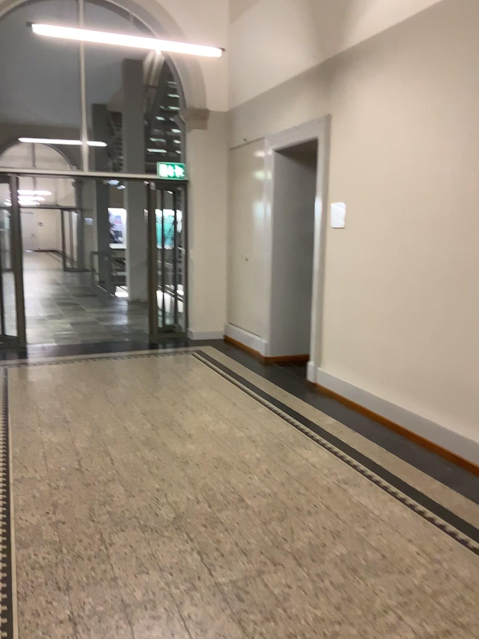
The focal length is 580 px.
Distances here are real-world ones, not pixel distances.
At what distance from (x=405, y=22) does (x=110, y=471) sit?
3.73 m

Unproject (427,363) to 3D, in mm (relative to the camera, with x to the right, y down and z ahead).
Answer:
(1332, 315, 4158)

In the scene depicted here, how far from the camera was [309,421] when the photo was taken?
15.3 feet

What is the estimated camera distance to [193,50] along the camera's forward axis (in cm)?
483

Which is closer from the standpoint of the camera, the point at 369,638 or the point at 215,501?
the point at 369,638

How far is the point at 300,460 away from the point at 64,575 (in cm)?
179

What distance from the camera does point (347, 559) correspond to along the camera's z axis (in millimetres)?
2739

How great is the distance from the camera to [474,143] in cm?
363

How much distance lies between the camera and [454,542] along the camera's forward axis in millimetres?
2905

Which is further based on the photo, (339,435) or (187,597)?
(339,435)

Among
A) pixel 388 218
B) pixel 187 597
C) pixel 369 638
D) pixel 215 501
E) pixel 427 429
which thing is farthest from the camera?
pixel 388 218

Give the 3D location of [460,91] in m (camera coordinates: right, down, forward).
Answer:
(1.41, -1.46, 3.74)

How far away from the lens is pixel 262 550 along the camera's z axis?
280cm

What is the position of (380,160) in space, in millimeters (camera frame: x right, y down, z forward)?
(1103, -1245, 4570)

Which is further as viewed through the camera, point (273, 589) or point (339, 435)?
point (339, 435)

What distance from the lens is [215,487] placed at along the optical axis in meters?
3.48

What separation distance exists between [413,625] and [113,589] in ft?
4.02

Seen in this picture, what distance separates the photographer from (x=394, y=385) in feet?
14.9

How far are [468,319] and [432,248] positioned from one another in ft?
1.94

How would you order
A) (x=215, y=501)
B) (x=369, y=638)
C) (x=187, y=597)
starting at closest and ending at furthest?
(x=369, y=638) < (x=187, y=597) < (x=215, y=501)

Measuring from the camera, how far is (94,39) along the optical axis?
4419mm

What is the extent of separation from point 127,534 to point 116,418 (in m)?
1.81

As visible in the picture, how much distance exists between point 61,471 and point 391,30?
3.90 metres
